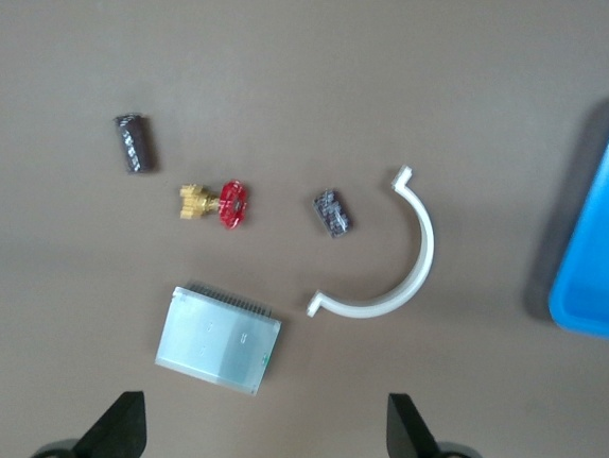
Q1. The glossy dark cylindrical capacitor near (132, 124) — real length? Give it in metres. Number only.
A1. 0.064

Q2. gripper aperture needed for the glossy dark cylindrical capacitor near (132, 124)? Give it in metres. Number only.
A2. 0.031

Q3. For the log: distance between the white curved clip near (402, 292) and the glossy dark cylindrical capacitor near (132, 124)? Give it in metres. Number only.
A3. 0.359

